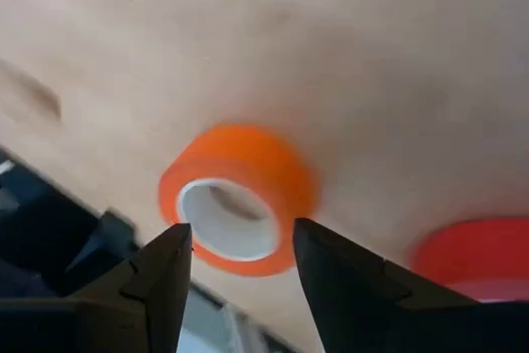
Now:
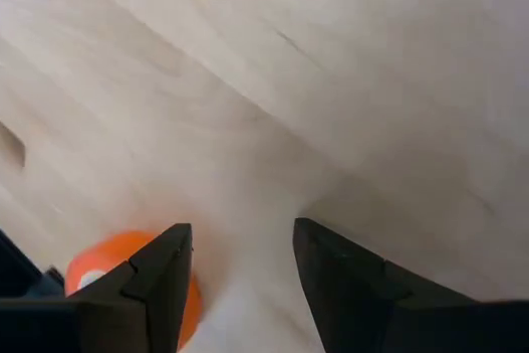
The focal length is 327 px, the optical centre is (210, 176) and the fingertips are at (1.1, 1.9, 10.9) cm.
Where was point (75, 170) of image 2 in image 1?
[110, 111]
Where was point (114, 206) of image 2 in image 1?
[156, 141]
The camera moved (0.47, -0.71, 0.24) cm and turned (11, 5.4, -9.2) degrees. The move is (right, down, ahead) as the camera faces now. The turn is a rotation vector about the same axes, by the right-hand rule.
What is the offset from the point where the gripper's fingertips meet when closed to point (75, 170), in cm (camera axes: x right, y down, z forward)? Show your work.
Match in image 1: (110, 111)
Lens distortion: small
With the camera's turn undone = (110, 111) rotated by (-11, -5.4, 9.2) degrees = (85, 156)
Shift in y = 156 − 170 = -14 px
Pixels from centre = 156 − 176 = -20 px
Depth = (focal length × move down − pixels from centre × move ahead) ÷ shift = (327 × (-0.71) − (-20) × 0.24) ÷ (-14) = (-232.17 − (-4.8)) ÷ (-14) = -227.37 ÷ (-14) = 16.2 cm
Right of the camera = (x − centre x) × depth ÷ focal length = (75 − 210) × 16.2 ÷ 327 = -6.7 cm
Down from the camera = (y − centre y) × depth ÷ focal length = (170 − 176) × 16.2 ÷ 327 = -0.3 cm
From the fingertips = (right, down, depth) − fingertips = (-6.7, -0.3, 16.2) − (1.1, 1.9, 10.9) = (-7.8, -2.2, 5.3) cm
Between the fingers? no
